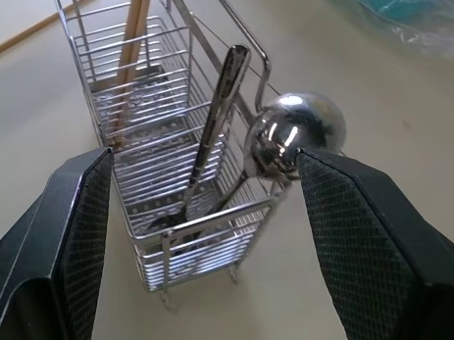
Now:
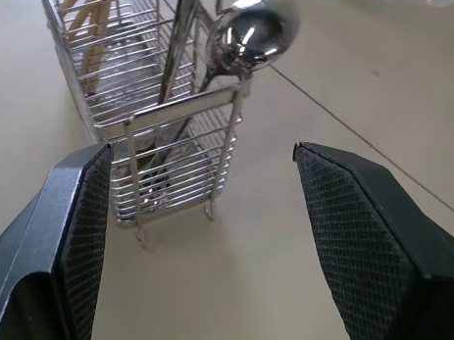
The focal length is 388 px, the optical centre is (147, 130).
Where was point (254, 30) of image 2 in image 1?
[296, 134]
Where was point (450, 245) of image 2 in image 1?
on the gripper
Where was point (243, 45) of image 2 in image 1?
[283, 147]
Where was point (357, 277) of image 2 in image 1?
on the gripper
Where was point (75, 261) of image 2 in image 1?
on the gripper
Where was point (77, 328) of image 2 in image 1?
on the gripper
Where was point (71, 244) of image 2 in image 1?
on the gripper
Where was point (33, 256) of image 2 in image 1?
on the gripper
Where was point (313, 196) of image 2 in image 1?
on the gripper
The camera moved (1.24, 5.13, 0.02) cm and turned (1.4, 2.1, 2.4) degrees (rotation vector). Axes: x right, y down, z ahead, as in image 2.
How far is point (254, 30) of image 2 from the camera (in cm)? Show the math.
In image 1: (296, 134)
Lens distortion: small
Corrected for the turn = (296, 134) rotated by (-1.4, -2.1, -2.4) degrees = (280, 137)
Parallax in y = 137 - 30 = 107 px
Pixels from centre = 137 - 130 = 7 px
Depth = (focal length × move down - pixels from centre × move ahead) / parallax = (388 × 5.13 - 7 × 0.02) / 107 = (1990.44 - 0.14) / 107 = 1990.3 / 107 = 18.6 cm
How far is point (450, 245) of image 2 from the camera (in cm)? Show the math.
In image 1: it moves with the camera, so can't triangulate
Depth by eye ≈ 6.0 cm
